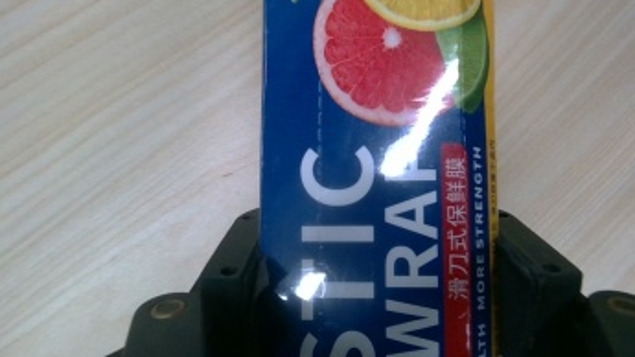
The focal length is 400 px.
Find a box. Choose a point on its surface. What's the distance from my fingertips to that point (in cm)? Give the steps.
Where the fingertips would meet: pixel (367, 232), depth ≈ 11.2 cm
Box: pixel (378, 203), depth ≈ 6.7 cm
Ahead = object depth - fingertip depth = 6.7 - 11.2 = -4.5 cm
Right of the fingertips ≈ -0.3 cm
Down from the fingertips ≈ -0.8 cm
Distance = sqrt(ahead^2 + right^2 + down^2) = sqrt((-4.5)^2 + (-0.3)^2 + (-0.8)^2) = 4.6 cm
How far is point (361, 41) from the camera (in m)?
0.070
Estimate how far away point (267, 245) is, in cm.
6.8
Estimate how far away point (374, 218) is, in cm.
6.7
